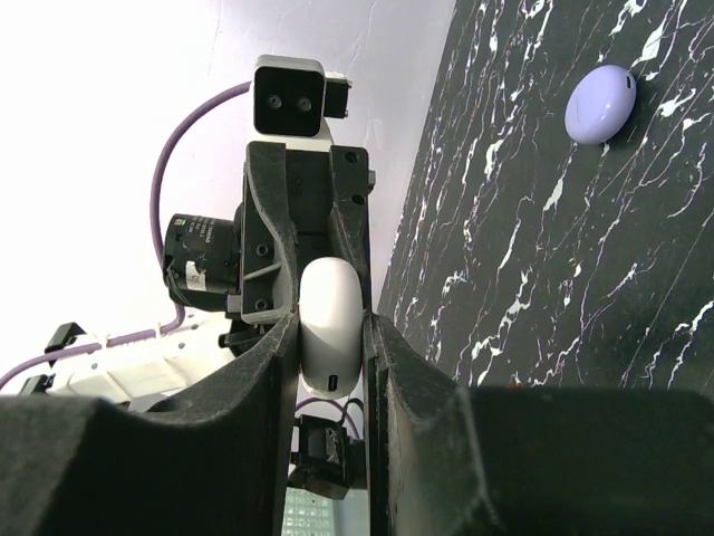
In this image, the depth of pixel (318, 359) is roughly 0.134 metres.
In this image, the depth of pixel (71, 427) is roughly 0.032 metres.
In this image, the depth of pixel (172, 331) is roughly 0.389 metres.
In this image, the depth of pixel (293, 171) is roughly 0.255 metres.
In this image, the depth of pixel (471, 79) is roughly 0.527 metres.
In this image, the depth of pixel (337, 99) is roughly 0.273 metres.
